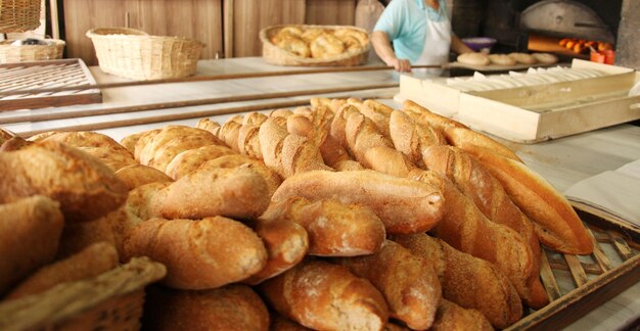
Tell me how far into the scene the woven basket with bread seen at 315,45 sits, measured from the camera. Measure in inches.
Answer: 147.4 inches.
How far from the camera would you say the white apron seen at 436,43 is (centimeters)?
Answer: 370.6 centimeters.
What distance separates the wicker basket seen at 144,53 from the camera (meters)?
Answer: 3.009 meters.
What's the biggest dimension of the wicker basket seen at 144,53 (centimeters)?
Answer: 40.8 centimeters.
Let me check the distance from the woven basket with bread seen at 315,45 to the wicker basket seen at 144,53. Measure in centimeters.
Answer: 99.4 centimeters.
